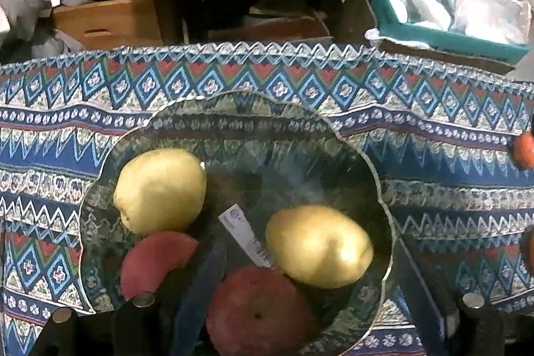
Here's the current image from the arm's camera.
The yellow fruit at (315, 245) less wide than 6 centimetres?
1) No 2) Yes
1) No
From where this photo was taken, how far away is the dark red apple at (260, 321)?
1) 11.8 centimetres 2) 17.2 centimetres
2) 17.2 centimetres
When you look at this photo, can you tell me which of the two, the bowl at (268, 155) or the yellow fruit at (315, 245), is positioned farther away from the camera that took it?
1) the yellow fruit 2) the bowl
2) the bowl
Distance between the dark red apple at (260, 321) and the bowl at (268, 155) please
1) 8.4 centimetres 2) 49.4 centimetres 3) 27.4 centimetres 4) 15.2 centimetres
4) 15.2 centimetres
